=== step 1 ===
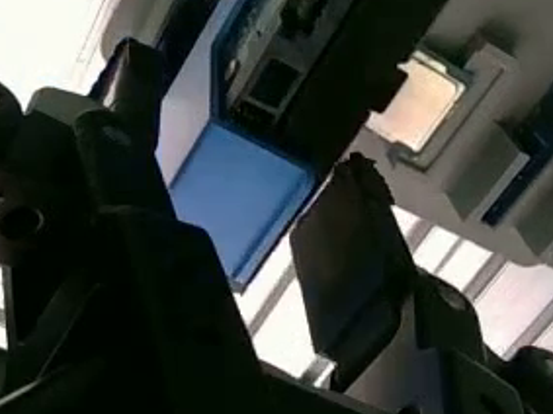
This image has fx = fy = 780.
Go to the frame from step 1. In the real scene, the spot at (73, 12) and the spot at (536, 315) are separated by 24.6 centimetres, point to point.
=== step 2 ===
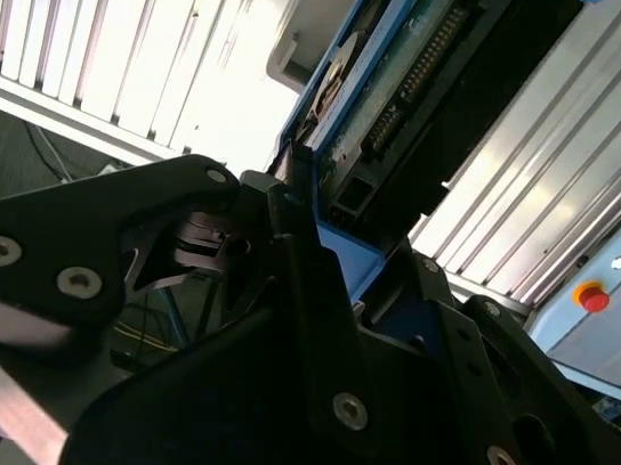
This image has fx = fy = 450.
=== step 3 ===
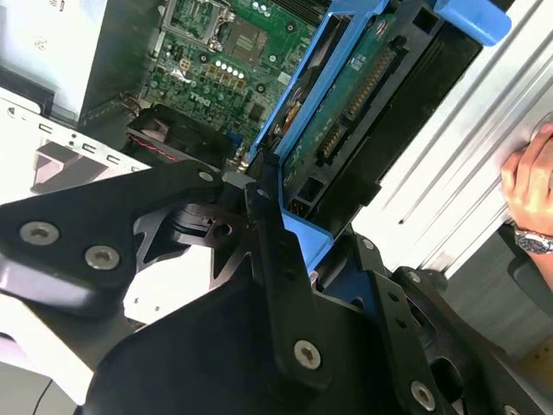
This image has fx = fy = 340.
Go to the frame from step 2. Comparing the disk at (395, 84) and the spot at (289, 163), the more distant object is the spot at (289, 163).
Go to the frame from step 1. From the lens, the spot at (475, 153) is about 30.8 centimetres away.
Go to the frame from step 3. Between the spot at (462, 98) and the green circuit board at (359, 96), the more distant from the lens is the spot at (462, 98).
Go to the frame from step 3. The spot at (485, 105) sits 43.5 centimetres from the camera.
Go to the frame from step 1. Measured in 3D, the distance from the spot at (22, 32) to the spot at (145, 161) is 19.2 centimetres.
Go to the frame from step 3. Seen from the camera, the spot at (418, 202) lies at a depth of 50.7 centimetres.
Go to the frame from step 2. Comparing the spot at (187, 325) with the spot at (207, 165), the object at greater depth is the spot at (187, 325).
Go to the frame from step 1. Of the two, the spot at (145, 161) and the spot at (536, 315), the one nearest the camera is the spot at (145, 161).
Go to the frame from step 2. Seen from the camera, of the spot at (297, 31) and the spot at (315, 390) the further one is the spot at (297, 31).
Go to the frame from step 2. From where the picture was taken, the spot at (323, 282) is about 9.3 centimetres away.
